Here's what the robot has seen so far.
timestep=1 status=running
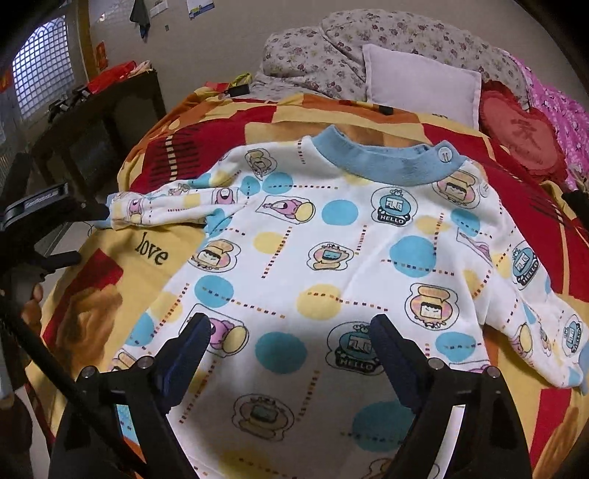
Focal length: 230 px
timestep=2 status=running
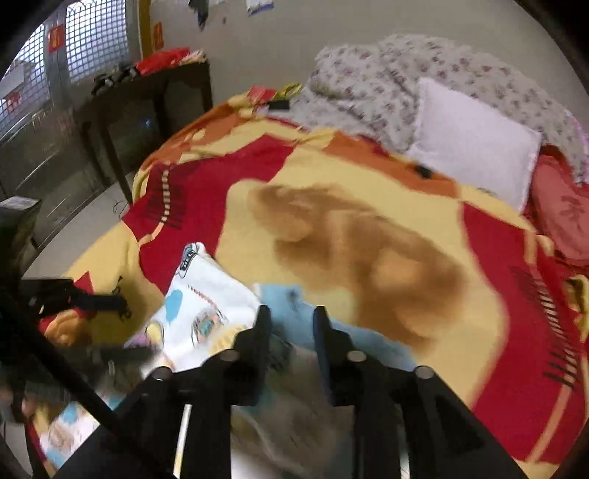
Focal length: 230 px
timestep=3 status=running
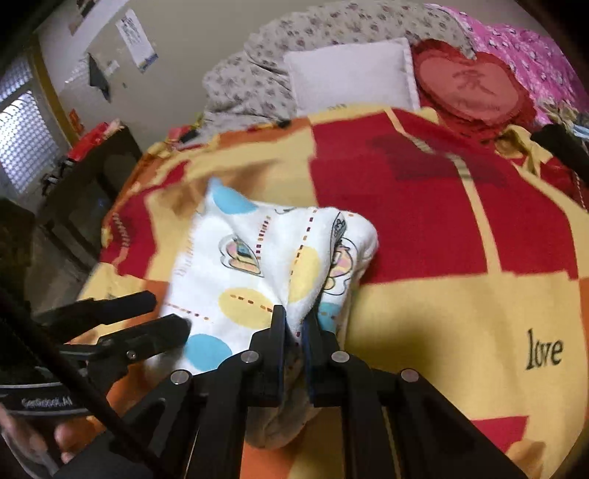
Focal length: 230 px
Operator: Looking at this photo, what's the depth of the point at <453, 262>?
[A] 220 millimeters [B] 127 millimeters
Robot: B
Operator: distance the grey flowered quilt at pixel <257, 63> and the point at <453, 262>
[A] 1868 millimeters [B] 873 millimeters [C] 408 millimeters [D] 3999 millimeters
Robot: B
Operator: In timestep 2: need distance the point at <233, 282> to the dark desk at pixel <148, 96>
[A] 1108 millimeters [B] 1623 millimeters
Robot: B
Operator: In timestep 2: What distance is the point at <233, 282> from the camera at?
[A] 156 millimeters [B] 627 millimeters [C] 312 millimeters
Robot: A
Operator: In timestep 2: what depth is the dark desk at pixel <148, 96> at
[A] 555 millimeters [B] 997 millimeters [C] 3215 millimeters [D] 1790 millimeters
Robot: B
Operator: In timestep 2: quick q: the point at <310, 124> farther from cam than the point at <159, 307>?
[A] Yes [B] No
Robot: A
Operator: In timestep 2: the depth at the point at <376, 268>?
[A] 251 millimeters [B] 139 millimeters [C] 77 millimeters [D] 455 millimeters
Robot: B
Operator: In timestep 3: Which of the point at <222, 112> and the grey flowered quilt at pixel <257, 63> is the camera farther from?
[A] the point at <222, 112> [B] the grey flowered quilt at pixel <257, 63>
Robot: A
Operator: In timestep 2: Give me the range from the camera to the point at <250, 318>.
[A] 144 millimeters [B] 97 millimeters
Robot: A
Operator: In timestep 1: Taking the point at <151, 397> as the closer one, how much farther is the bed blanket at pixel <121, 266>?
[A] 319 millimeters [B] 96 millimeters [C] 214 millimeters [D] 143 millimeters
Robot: D
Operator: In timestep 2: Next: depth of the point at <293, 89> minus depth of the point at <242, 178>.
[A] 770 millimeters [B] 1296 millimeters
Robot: A
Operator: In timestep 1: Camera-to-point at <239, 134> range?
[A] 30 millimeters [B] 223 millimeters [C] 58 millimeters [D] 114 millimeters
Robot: B
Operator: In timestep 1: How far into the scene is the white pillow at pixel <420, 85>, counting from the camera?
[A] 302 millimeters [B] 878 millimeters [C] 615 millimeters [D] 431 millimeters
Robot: D
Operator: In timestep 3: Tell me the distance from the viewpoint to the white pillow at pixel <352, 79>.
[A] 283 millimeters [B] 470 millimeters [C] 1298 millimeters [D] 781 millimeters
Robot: B
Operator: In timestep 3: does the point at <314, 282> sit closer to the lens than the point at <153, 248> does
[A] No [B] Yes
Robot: B
